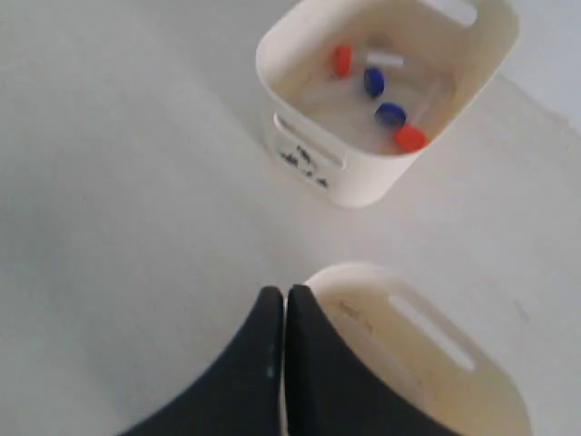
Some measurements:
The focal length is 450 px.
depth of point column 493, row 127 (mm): 549
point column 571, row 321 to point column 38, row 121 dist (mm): 611
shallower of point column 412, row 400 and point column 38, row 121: point column 412, row 400
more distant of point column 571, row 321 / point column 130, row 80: point column 130, row 80
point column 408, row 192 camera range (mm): 506
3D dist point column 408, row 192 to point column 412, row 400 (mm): 214
